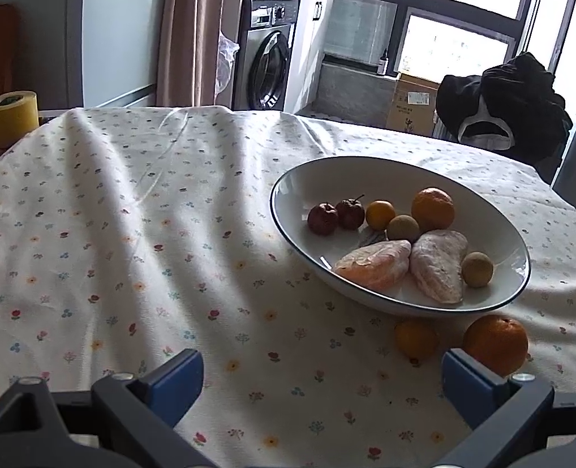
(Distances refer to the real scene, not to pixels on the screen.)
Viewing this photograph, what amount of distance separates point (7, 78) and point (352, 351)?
100.4cm

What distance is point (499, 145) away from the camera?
3.776ft

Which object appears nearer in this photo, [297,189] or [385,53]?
[297,189]

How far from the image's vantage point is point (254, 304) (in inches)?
10.45

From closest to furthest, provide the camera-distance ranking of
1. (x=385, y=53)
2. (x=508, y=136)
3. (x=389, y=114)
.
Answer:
(x=508, y=136) → (x=389, y=114) → (x=385, y=53)

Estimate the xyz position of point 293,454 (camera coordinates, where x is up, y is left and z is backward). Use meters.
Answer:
(-0.106, -0.001, -0.184)

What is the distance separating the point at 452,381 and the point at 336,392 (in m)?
0.106

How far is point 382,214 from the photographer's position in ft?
1.101

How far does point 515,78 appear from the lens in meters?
1.119

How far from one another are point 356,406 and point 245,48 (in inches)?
64.55

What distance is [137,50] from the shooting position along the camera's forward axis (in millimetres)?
1041

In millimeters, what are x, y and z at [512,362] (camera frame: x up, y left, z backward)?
(-77, -134, -219)

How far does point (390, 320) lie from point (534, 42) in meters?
2.506

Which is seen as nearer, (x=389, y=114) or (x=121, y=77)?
(x=121, y=77)

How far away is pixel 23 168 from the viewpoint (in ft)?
1.199

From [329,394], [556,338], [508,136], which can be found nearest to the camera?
[329,394]

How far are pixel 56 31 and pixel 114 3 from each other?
0.532ft

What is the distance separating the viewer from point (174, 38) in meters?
1.132

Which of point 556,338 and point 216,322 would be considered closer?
point 216,322

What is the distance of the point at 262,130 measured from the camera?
511 mm

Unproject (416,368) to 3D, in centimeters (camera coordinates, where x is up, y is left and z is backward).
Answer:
(-8.1, -7.7, -23.7)

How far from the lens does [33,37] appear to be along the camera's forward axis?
0.824 metres
